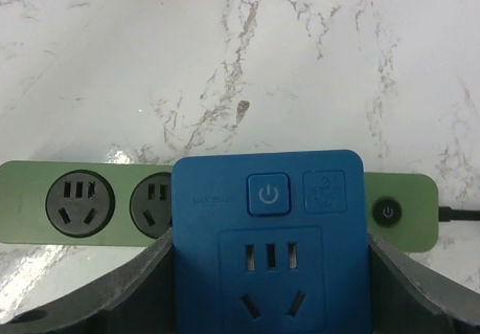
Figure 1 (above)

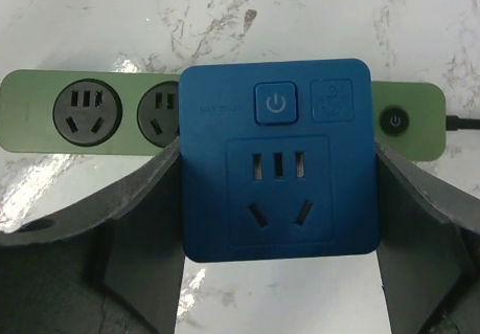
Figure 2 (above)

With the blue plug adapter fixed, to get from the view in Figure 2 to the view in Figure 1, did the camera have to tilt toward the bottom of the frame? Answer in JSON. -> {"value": "no"}
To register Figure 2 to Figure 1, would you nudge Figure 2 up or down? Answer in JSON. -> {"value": "down"}
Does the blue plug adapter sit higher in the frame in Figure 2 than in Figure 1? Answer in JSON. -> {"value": "yes"}
